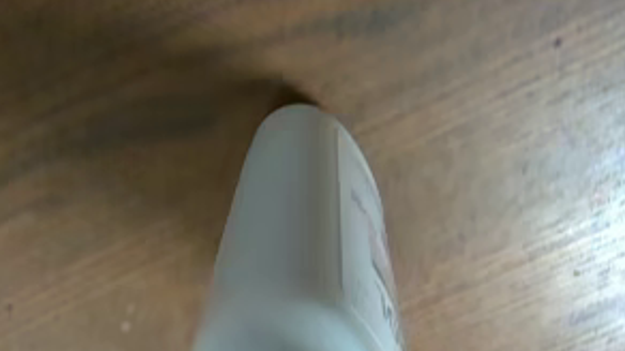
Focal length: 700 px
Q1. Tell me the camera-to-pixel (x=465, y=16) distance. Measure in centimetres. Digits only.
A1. 16.6

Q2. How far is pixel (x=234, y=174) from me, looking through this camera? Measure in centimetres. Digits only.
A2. 17.6

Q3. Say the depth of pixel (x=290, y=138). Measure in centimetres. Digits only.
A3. 15.6

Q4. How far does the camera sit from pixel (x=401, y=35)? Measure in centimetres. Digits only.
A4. 16.7

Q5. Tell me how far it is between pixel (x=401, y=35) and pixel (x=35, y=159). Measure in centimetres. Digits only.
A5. 9.3

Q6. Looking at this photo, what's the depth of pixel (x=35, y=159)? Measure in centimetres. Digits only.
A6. 17.0

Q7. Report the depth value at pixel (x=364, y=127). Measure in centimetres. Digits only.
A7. 17.4

